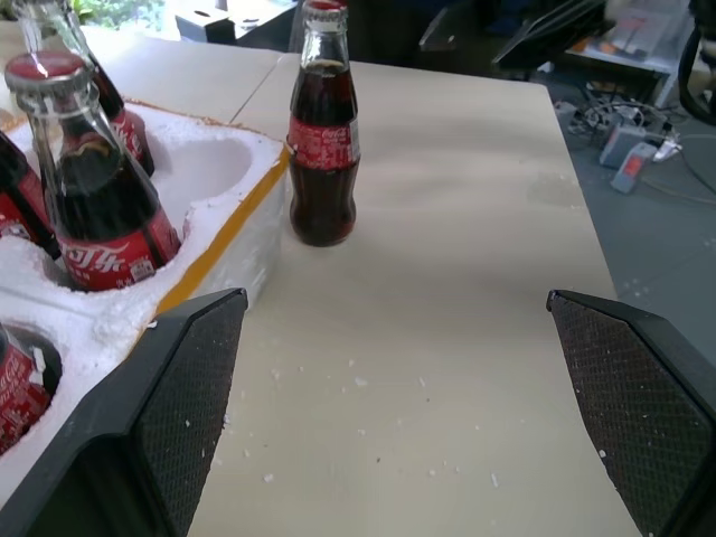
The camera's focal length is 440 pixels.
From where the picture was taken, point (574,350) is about 9.3 cm away.
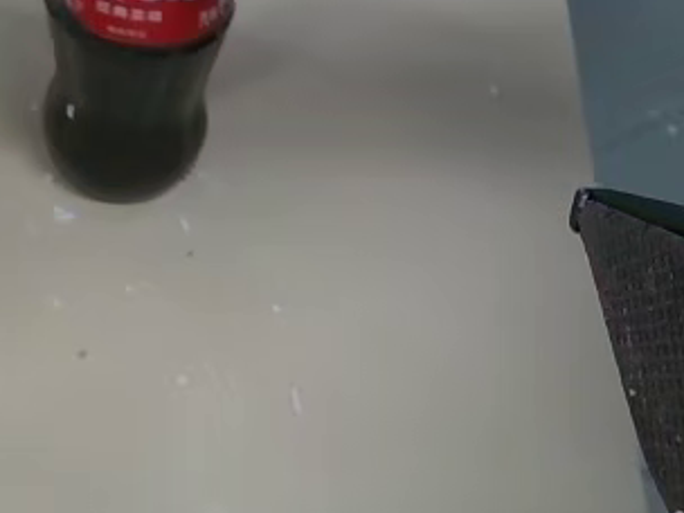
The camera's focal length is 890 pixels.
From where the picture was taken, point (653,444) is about 9.6 cm away.
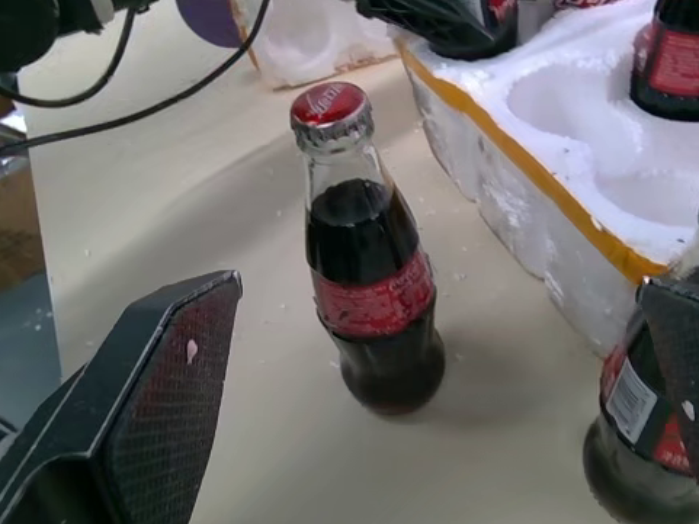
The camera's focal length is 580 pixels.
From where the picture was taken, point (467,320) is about 33.9 cm away.
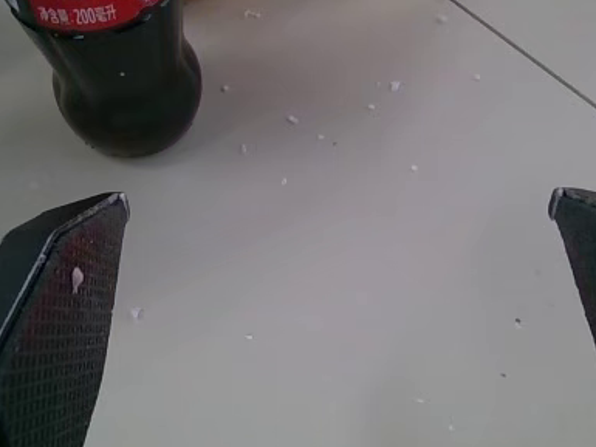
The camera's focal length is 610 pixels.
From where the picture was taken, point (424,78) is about 27.6 cm away.
